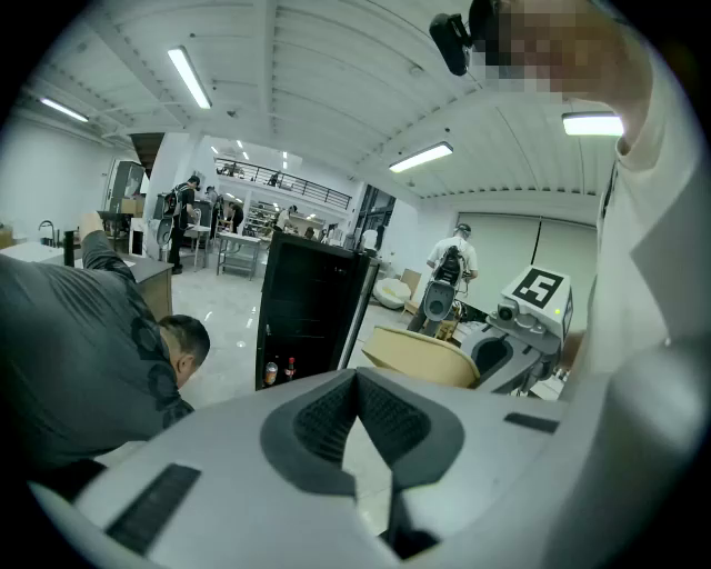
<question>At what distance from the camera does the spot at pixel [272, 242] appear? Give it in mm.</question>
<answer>Approximately 575 mm</answer>
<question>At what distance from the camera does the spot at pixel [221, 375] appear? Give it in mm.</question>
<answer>Approximately 941 mm</answer>
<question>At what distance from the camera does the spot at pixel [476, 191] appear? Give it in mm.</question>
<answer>Approximately 2724 mm</answer>
